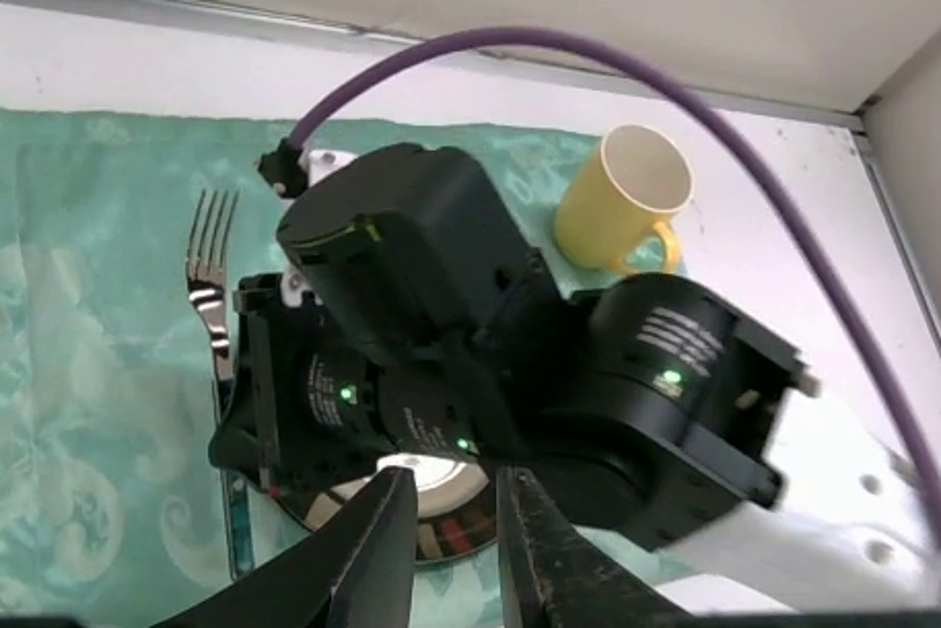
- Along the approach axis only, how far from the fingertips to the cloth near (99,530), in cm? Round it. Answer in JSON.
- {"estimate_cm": 14}
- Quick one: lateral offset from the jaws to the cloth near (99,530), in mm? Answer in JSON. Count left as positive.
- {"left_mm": 210}
